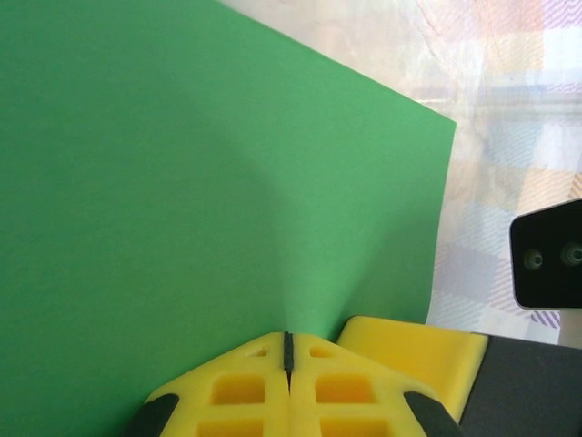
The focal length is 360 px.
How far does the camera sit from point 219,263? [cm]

Depth: 7.4 centimetres.

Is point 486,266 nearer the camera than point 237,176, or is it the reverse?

Point 237,176 is nearer.

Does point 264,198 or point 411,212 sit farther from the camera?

That's point 411,212.

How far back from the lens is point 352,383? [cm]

Its depth is about 7.1 centimetres.

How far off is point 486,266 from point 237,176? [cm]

~23.0 centimetres

